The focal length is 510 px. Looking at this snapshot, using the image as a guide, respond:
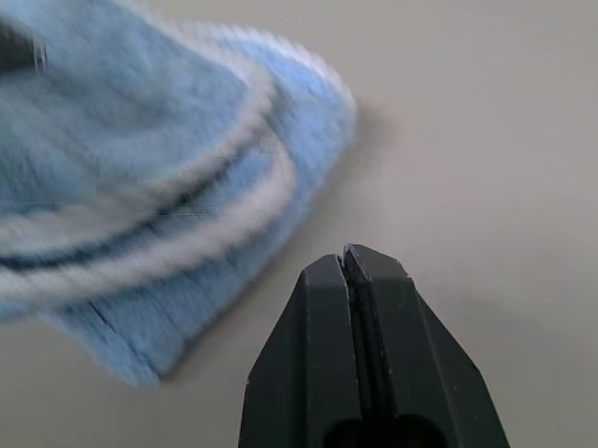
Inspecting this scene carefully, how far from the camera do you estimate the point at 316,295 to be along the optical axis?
0.07 m

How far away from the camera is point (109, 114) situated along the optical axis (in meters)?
0.16

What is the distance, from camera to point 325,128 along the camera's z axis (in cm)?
15.2

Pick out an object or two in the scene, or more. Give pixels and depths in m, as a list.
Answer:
- towel [136, 209]: 0.131 m

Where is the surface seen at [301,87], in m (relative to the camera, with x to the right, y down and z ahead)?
(0.001, -0.043, 0.162)

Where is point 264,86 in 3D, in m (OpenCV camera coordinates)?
(-0.011, -0.043, 0.159)

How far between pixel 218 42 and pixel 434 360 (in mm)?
148

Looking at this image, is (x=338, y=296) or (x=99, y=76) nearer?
(x=338, y=296)

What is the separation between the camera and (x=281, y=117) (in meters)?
0.15

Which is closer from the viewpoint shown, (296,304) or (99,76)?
(296,304)

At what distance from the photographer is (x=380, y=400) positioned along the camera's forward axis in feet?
0.20

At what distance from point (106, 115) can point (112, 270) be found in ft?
0.19

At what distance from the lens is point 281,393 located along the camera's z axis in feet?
0.20

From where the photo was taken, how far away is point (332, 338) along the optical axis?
0.07 m

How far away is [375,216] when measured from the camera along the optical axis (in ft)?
0.53

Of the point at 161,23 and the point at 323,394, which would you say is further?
the point at 161,23

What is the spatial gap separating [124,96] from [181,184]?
0.159 ft
